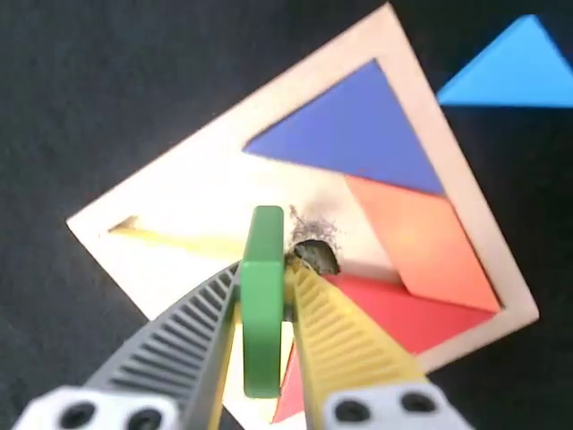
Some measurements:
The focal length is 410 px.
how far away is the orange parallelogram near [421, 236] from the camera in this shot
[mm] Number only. 132
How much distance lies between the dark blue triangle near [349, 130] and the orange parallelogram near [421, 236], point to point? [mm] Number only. 42
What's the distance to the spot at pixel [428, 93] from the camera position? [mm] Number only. 115
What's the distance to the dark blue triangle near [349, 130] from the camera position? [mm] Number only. 122
